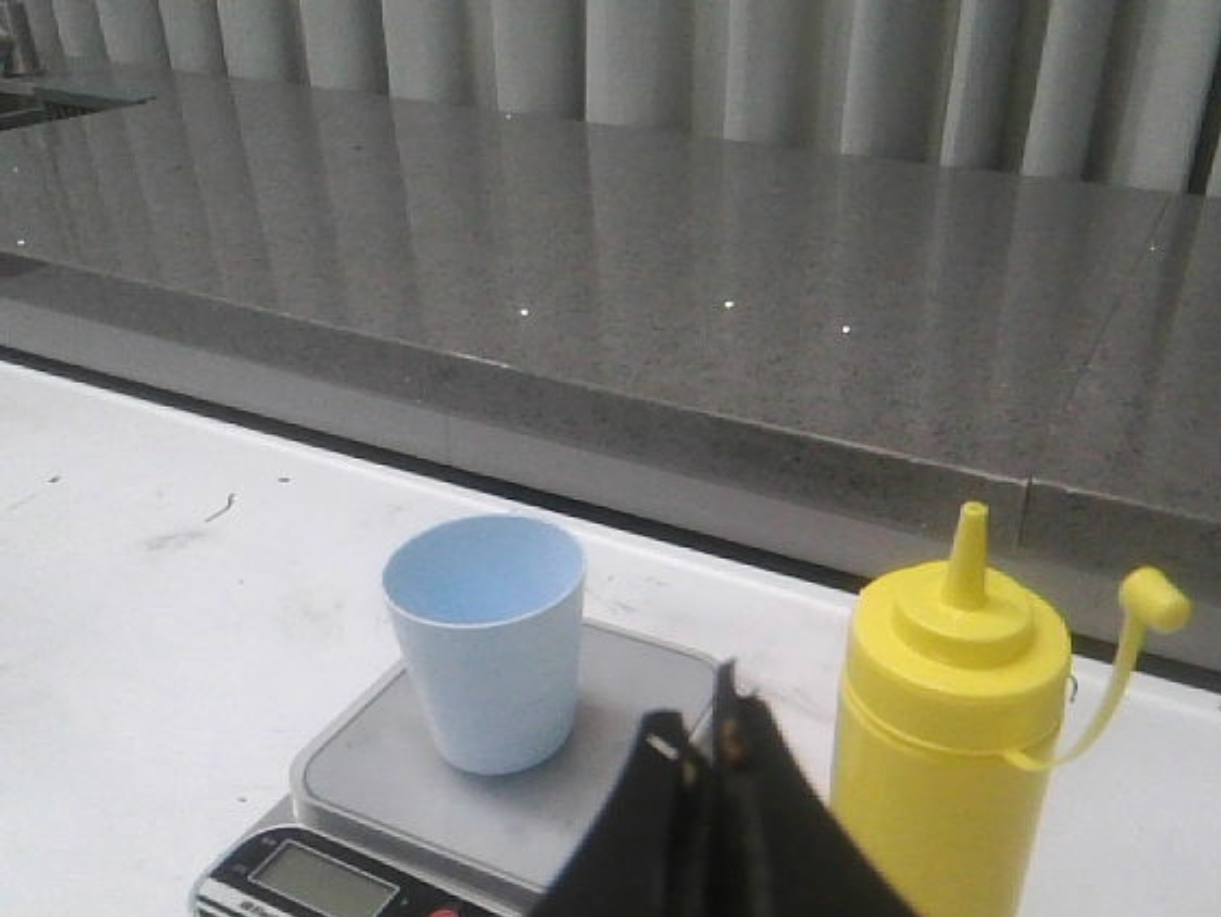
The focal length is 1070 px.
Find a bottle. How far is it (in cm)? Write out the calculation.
Pixel: (959, 661)
Edge pixels: (847, 652), (1058, 764)
Span in pixels = √((1058 - 847)² + (764 - 652)²) = 239 px
Actual span ≈ 6.6 cm
Depth = focal length · actual span / span in pixels = 1070 · 6.6 / 239 = 29.5 cm
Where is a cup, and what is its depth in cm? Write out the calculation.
Pixel: (485, 587)
Edge pixels: (469, 518), (535, 764)
Span in pixels = √((535 - 469)² + (764 - 518)²) = 255 px
Actual span ≈ 10.0 cm
Depth = focal length · actual span / span in pixels = 1070 · 10.0 / 255 = 42.0 cm
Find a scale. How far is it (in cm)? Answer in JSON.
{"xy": [383, 878], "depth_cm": 40.0}
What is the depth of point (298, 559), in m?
0.625
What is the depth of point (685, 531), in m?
0.646
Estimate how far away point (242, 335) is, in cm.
72.7
